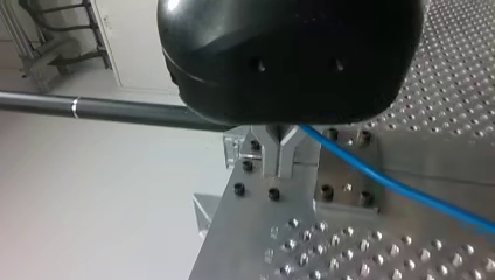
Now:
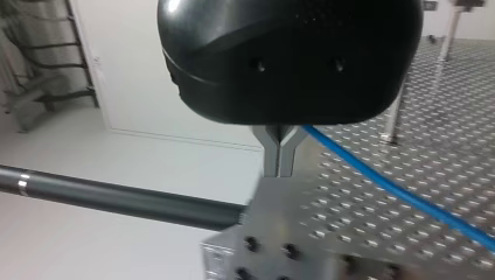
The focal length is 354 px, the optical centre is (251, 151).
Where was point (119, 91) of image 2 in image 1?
[129, 50]
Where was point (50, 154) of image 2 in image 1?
hidden
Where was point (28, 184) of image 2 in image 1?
[79, 108]
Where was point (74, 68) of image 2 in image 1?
[83, 29]
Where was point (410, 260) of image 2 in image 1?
[382, 134]
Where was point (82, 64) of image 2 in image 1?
[91, 25]
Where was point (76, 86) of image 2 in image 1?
[86, 48]
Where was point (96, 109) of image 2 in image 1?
[107, 69]
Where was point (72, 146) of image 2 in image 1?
hidden
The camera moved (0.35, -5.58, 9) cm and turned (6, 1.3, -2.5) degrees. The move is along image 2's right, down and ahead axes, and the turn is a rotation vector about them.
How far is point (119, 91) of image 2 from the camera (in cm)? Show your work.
Match in image 1: (129, 50)
Lens distortion: small
Without the rotation = (129, 50) rotated by (-6, -1.3, 2.5) degrees = (127, 83)
Shift in x = 127 - 119 = 8 px, too small to triangulate
Depth by eye ≈ 162.2 cm
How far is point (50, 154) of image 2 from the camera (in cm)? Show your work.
Match in image 1: hidden, so can't triangulate
Depth by eye ≈ 160.7 cm
